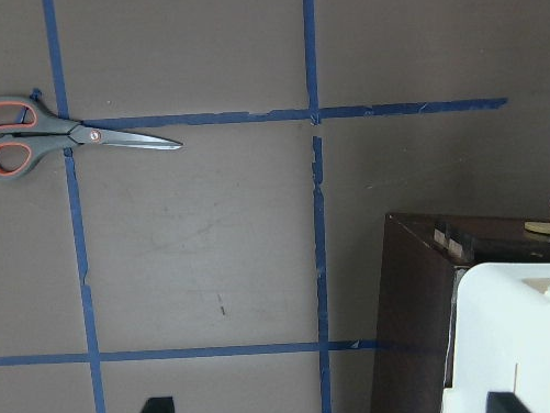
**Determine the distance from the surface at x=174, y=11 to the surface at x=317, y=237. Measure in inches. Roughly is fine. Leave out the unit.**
10

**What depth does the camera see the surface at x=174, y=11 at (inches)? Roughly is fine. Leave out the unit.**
19

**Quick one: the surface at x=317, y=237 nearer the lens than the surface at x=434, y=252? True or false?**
false

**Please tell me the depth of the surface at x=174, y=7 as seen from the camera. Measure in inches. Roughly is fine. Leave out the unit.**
19

